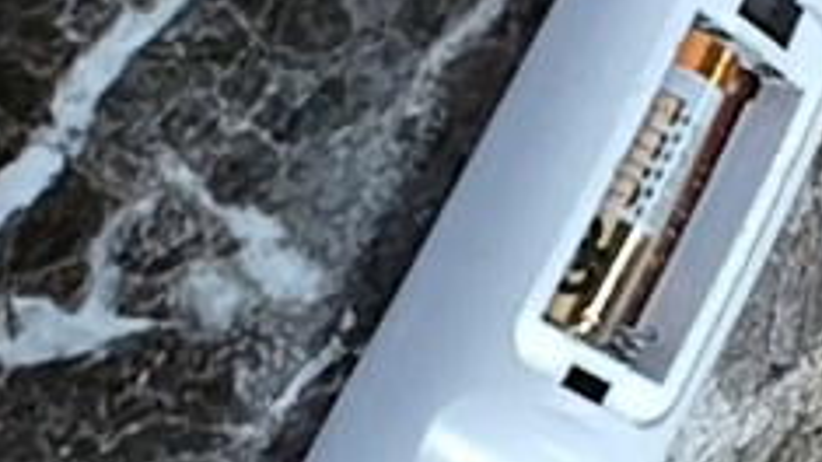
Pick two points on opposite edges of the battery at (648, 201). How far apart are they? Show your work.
Actual span: about 4.3 cm
Edge pixels: (581, 338), (726, 43)
Apparent span = sqrt((726 - 581)^2 + (338 - 43)^2) = 329 px
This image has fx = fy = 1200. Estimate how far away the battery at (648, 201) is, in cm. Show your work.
Depth = focal length * actual span / apparent span = 1200 * 4.3 / 329 = 15.7 cm
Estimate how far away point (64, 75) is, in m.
0.144
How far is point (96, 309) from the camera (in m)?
0.146
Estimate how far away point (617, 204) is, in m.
0.150
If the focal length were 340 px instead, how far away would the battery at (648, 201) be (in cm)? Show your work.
Depth = focal length * actual span / apparent span = 340 * 4.3 / 329 = 4.4 cm
